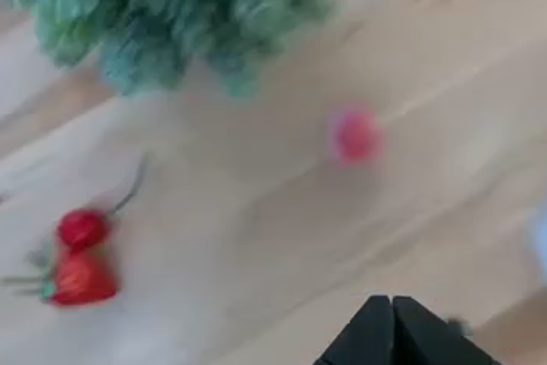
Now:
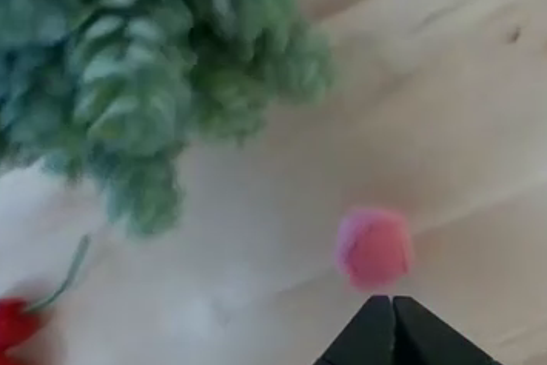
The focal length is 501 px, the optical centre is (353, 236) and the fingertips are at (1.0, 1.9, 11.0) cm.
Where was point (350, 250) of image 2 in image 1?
[341, 136]
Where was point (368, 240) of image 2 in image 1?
[353, 126]
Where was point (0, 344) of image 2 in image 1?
[86, 242]
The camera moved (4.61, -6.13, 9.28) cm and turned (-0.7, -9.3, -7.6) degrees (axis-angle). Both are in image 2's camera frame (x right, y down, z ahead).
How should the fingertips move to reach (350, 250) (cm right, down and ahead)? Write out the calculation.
In image 1: (341, 136)
Lens distortion: small
Corrected for the turn = (341, 136) rotated by (0.7, 9.3, 7.6) degrees = (437, 133)
Shift in y = 133 − 250 = -117 px
Pixels from centre = 133 − 236 = -103 px
Depth = (focal length × move down − pixels from centre × move ahead) ÷ shift = (501 × (-6.13) − (-103) × 9.28) ÷ (-117) = (-3071.13 − (-955.84)) ÷ (-117) = -2115.29 ÷ (-117) = 18.1 cm
Right of the camera = (x − centre x) × depth ÷ focal length = (350 − 353) × 18.1 ÷ 501 = -0.1 cm
Down from the camera = (y − centre y) × depth ÷ focal length = (250 − 236) × 18.1 ÷ 501 = 0.5 cm
From the fingertips = (right, down, depth) − fingertips = (-0.1, 0.5, 18.1) − (1.0, 1.9, 11.0) = (-1.1, -1.4, 7.1) cm
Would closing now pinch that exact spot? no
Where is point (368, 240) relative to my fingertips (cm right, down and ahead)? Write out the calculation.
In image 1: (353, 126)
Lens distortion: small
Corrected for the turn = (353, 126) rotated by (0.7, 9.3, 7.6) degrees = (450, 124)
Shift in y = 124 − 240 = -116 px
Pixels from centre = 124 − 236 = -112 px
Depth = (focal length × move down − pixels from centre × move ahead) ÷ shift = (501 × (-6.13) − (-112) × 9.28) ÷ (-116) = (-3071.13 − (-1039.36)) ÷ (-116) = -2031.77 ÷ (-116) = 17.5 cm
Right of the camera = (x − centre x) × depth ÷ focal length = (368 − 353) × 17.5 ÷ 501 = 0.5 cm
Down from the camera = (y − centre y) × depth ÷ focal length = (240 − 236) × 17.5 ÷ 501 = 0.1 cm
From the fingertips = (right, down, depth) − fingertips = (0.5, 0.1, 17.5) − (1.0, 1.9, 11.0) = (-0.5, -1.8, 6.5) cm
Would closing now pinch that exact spot? no
